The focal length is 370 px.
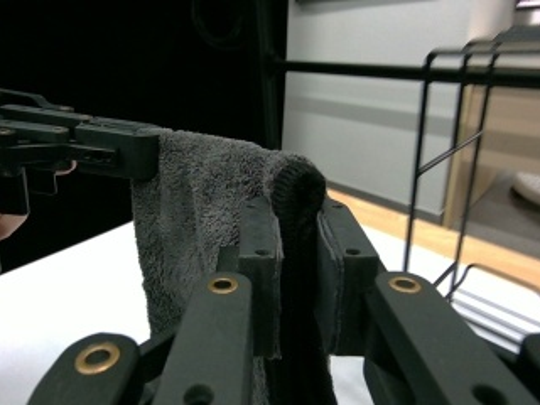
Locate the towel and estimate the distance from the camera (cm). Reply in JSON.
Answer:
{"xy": [196, 210], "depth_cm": 14.1}

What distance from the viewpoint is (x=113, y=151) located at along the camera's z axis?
17.6 centimetres

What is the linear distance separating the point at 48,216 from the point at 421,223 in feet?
4.212

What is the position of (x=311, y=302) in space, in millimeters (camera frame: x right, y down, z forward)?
(10, 25, 92)

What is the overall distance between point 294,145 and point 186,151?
1868 mm

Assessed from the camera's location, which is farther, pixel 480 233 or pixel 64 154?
pixel 480 233

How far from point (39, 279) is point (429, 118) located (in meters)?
1.403

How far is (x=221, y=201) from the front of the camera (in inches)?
4.76

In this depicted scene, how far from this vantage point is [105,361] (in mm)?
52

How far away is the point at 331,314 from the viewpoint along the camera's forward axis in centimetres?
8.0

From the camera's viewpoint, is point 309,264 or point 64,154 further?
point 64,154

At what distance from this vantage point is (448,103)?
4.514 feet

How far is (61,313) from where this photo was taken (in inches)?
16.38

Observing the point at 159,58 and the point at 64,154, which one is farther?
the point at 159,58

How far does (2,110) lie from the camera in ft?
0.633

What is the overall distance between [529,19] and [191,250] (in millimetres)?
1908

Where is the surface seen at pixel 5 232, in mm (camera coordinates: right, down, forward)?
(-154, 17, 208)

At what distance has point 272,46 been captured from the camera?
155.0 cm
